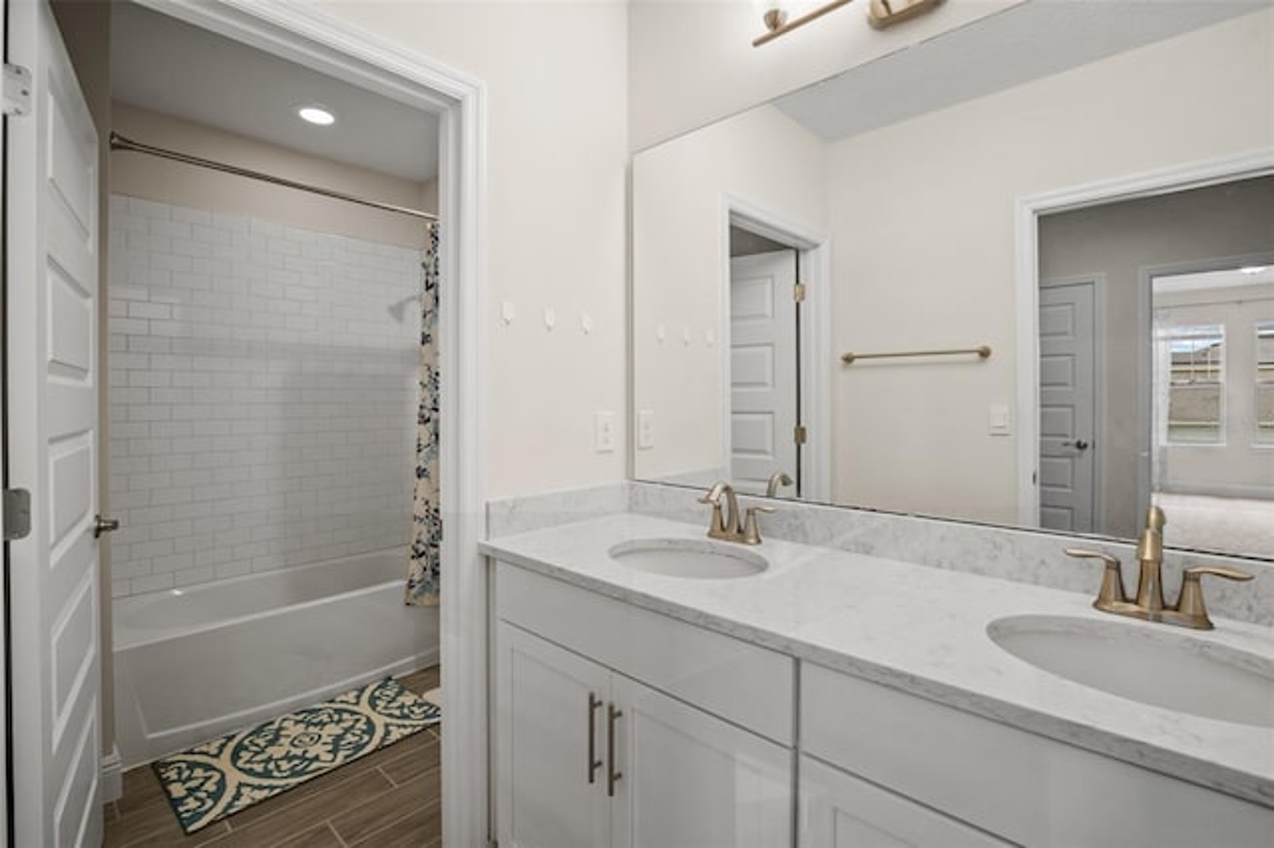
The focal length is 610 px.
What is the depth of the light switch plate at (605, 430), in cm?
193.0
